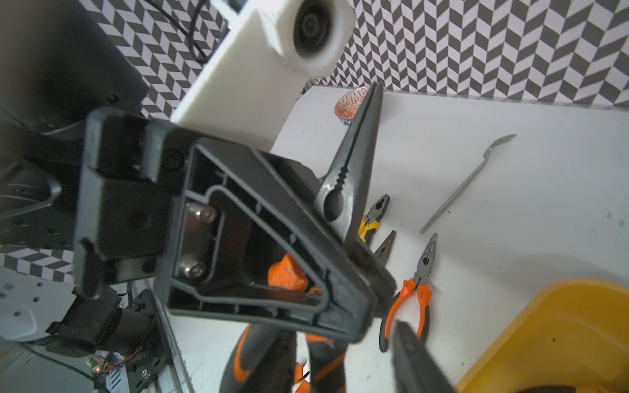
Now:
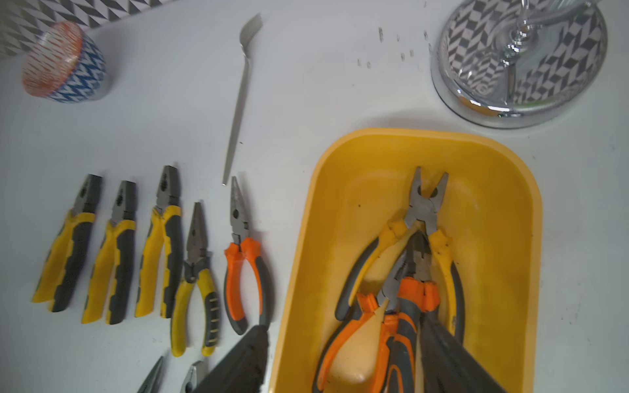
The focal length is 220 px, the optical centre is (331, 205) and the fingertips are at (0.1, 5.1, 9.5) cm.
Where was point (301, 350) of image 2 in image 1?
out of view
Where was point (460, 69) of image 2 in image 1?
out of view
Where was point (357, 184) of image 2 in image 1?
[560, 319]
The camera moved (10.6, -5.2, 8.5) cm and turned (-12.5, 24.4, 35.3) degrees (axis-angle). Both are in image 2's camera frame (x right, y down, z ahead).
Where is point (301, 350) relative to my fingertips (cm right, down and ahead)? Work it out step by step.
Same point in image 1: out of view, so can't triangulate
Depth: about 18.9 cm
Right of the camera: about -2.6 cm
Down from the camera: about 11.7 cm
Offset = (right, down, depth) - fingertips = (-2.6, 11.7, 18.9) - (0.1, 5.1, 9.5) = (-2.7, 6.6, 9.4) cm
Would closing now pinch that exact spot? no
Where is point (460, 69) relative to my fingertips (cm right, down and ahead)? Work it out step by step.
Same point in image 1: out of view, so can't triangulate
Depth: about 22.4 cm
Right of the camera: about 13.1 cm
Down from the camera: about -13.0 cm
Offset = (right, down, depth) - fingertips = (13.1, -13.0, 22.4) - (0.1, 5.1, 9.5) = (13.0, -18.1, 12.9) cm
Would closing now pinch that exact spot? no
